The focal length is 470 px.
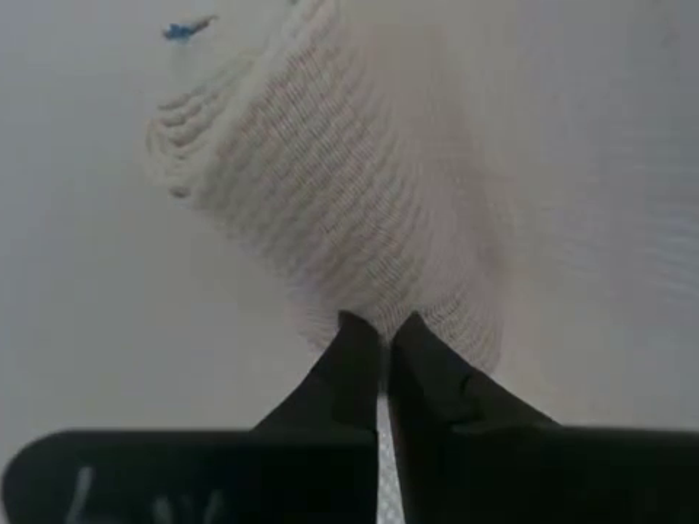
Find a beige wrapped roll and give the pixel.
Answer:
(331, 219)

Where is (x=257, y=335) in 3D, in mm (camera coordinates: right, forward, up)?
(-33, 168, -26)

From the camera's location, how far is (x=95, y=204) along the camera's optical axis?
13.5cm

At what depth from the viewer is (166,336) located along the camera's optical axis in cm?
15.2

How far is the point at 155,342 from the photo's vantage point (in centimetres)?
15.1

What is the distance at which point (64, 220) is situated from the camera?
132 millimetres

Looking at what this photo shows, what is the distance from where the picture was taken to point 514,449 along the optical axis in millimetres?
46

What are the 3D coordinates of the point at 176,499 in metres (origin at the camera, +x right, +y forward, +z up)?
(-0.013, 0.034, -0.018)

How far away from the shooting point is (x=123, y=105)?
0.435 feet

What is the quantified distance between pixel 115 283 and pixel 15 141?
0.154 ft

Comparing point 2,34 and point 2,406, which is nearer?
point 2,34

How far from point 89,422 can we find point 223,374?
0.146ft

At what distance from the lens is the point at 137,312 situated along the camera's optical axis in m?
0.15

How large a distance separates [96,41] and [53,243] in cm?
5.8

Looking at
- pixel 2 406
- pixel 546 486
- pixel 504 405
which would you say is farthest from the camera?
pixel 2 406

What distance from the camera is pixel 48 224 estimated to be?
13.1cm

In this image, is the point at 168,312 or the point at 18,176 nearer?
the point at 18,176
